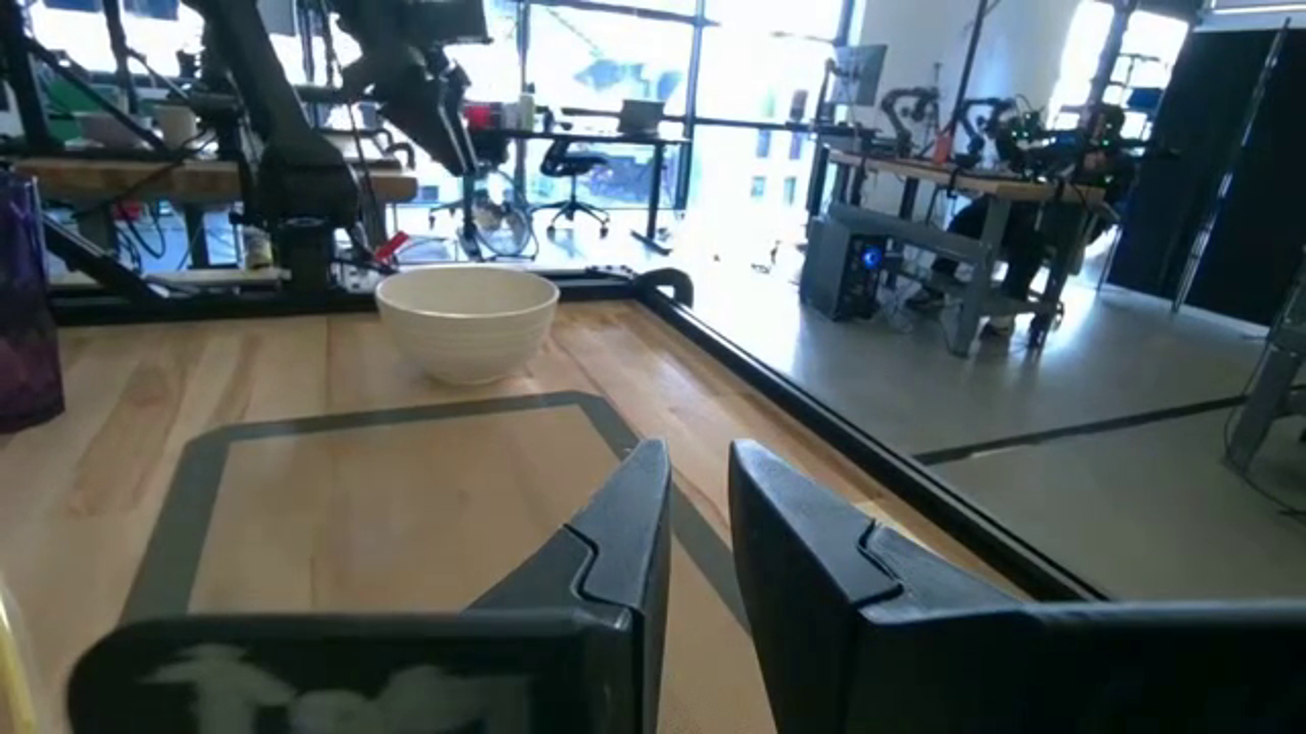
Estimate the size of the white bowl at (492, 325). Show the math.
Real size ≈ 13.0 cm
Opposite edges: (384, 325), (549, 325)
Apparent size = 549 − 384 = 165 px
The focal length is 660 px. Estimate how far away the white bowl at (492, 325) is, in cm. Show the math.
Distance = focal length × real size / apparent size = 660 × 13.0 / 165 = 52.0 cm
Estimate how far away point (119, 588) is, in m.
0.311
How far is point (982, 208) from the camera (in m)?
3.213
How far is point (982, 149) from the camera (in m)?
3.432
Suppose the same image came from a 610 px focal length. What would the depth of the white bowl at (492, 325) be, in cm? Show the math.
Distance = focal length × real size / apparent size = 610 × 13.0 / 165 = 48.1 cm
